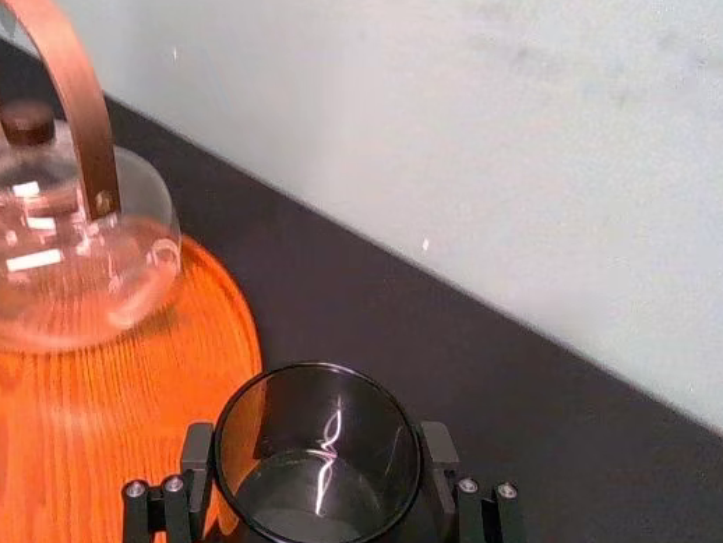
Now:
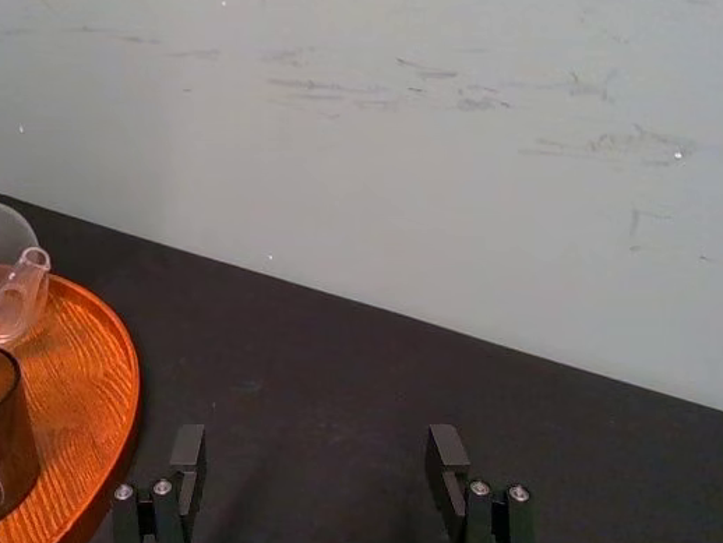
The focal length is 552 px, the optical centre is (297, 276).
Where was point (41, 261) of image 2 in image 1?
[170, 258]
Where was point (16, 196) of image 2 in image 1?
[162, 122]
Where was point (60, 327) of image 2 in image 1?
[186, 300]
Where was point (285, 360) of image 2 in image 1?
[425, 388]
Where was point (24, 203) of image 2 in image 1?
[169, 133]
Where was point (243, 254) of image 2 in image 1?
[394, 235]
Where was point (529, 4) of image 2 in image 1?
out of view
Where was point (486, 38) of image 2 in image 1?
out of view
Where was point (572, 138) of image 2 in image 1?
out of view
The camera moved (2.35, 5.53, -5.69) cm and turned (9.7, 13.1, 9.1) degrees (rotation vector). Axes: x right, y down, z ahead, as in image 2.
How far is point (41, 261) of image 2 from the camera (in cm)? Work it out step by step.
In image 1: (170, 258)
Lens distortion: small
Corrected for the turn = (170, 258) rotated by (-9.7, -13.1, -9.1) degrees = (31, 388)
Shift in y = 388 - 261 = 127 px
Pixels from centre = 388 - 276 = 112 px
Depth = (focal length · move down - pixels from centre · move ahead) / shift = (552 · 5.53 - 112 · (-5.69)) / 127 = (3052.56 - (-637.28)) / 127 = 3689.84 / 127 = 29.1 cm
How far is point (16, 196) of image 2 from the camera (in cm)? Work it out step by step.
In image 1: (162, 122)
Lens distortion: small
Corrected for the turn = (162, 122) rotated by (-9.7, -13.1, -9.1) degrees = (7, 245)
Shift in y = 245 - 196 = 49 px
Pixels from centre = 245 - 276 = -31 px
Depth = (focal length · move down - pixels from centre · move ahead) / shift = (552 · 5.53 - (-31) · (-5.69)) / 49 = (3052.56 - 176.39) / 49 = 2876.17 / 49 = 58.7 cm
